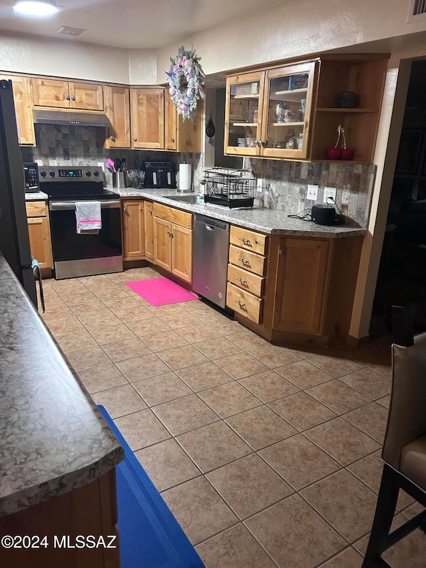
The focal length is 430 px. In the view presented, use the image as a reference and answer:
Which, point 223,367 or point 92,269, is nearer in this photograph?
point 223,367

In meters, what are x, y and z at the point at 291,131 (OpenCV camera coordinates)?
(0.60, -1.18, 3.29)

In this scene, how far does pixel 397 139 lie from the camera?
9.71 ft

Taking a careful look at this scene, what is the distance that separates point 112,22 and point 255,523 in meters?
4.00

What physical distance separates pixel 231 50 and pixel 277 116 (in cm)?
78

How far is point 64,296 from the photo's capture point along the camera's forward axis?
165 inches

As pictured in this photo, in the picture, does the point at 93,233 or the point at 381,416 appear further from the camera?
the point at 93,233

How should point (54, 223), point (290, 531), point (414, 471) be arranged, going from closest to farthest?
point (414, 471), point (290, 531), point (54, 223)

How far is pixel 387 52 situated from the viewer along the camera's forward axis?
9.26 feet

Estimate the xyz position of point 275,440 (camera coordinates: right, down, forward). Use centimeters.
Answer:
(33, 82, 224)

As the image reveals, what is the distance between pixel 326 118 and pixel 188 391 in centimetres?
217

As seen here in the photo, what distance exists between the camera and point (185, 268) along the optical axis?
432cm

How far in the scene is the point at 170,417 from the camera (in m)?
2.39

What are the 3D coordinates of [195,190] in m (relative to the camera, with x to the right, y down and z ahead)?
(-0.21, -1.11, 5.09)

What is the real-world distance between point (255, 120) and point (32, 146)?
263cm

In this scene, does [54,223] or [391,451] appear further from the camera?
[54,223]

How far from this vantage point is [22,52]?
4293 millimetres

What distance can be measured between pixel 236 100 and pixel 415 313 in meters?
2.99

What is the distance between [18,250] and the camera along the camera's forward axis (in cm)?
224

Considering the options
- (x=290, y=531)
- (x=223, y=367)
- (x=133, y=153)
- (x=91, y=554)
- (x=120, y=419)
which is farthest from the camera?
(x=133, y=153)

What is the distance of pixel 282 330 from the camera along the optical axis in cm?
330

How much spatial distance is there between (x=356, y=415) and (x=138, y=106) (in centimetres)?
412

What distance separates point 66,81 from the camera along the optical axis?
4.58 meters
